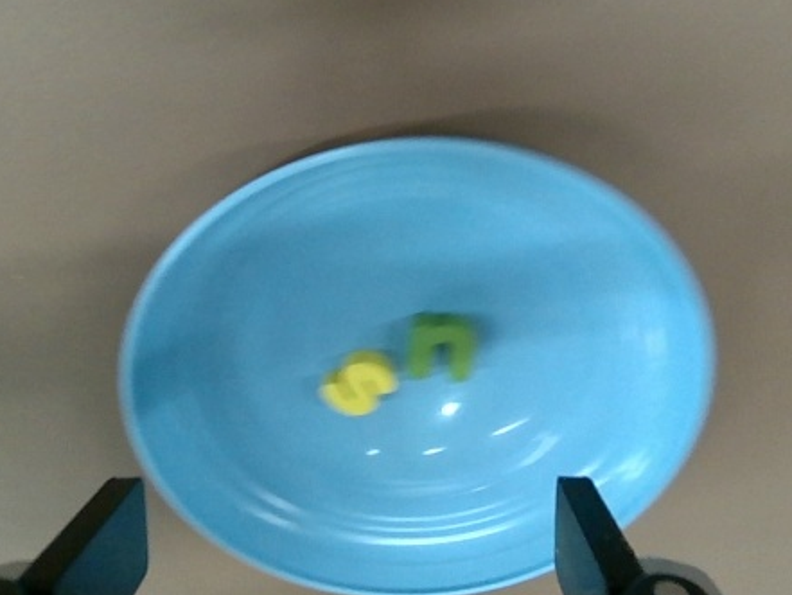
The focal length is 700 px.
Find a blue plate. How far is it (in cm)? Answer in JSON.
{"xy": [421, 498], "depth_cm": 27.9}
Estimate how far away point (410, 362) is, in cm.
24.8
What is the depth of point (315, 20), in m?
0.201
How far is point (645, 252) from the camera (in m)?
0.214
